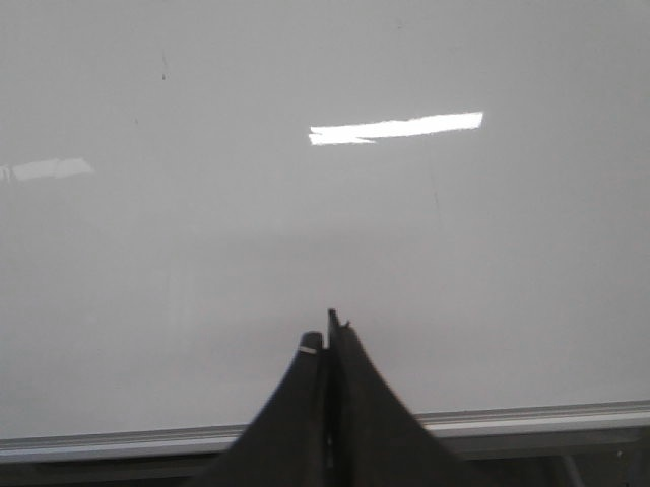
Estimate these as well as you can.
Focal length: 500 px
What depth does the camera see the board at pixel column 204, row 255 at, in mm? Tell me briefly. Answer: Looks like 352 mm.
What's the z-distance of the spot at column 169, row 87 from the camera, in mm? Tell me briefly. Answer: Close to 341 mm.
the depth at the rail at pixel column 528, row 418, in mm? Tell me briefly. Answer: 358 mm or so.
Looking at this photo, what's the depth of the spot at column 16, row 250, in mm? Tell me briefly. Answer: Estimated at 360 mm.
